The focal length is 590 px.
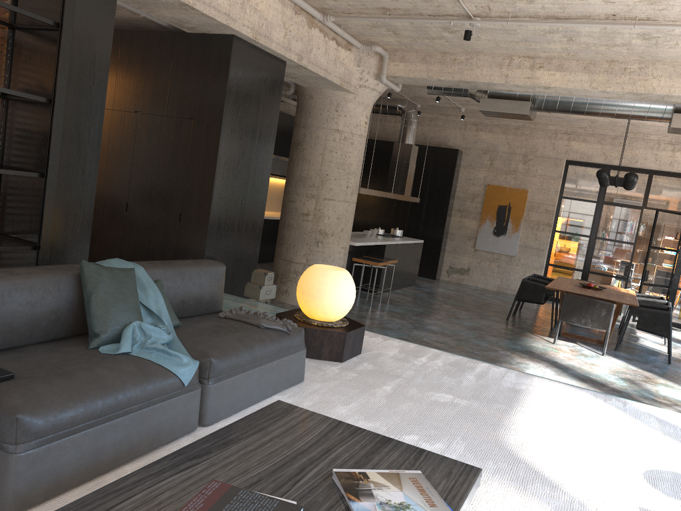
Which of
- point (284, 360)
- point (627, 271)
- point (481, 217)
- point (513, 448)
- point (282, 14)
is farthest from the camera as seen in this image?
point (481, 217)

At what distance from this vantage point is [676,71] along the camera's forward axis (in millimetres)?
6516

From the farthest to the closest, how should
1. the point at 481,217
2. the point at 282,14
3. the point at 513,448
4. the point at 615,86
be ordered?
the point at 481,217
the point at 615,86
the point at 282,14
the point at 513,448

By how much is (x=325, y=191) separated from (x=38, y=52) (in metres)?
4.47

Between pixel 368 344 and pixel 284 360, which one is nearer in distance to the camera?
pixel 284 360

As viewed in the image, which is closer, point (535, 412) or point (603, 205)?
point (535, 412)

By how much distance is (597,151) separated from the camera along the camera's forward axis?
40.8ft

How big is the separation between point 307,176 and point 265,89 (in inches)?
79.5

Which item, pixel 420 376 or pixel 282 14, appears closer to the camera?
pixel 420 376

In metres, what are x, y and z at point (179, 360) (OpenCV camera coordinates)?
(-0.75, 0.49, 2.74)

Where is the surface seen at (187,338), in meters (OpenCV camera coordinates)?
(-0.79, 0.43, 3.03)

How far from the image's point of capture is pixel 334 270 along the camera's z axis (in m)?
4.44

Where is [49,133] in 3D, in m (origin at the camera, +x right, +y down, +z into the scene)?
(-2.01, -0.84, 4.07)

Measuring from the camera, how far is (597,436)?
12.0 feet

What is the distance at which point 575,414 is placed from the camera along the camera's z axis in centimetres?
403

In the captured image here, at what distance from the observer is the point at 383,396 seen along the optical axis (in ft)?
12.3

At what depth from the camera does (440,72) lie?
7.63m

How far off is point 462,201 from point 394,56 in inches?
250

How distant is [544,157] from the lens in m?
12.9

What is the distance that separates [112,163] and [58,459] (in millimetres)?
4859

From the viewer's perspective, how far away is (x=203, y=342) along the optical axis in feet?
9.87

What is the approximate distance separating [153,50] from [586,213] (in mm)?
9963

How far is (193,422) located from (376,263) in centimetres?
642
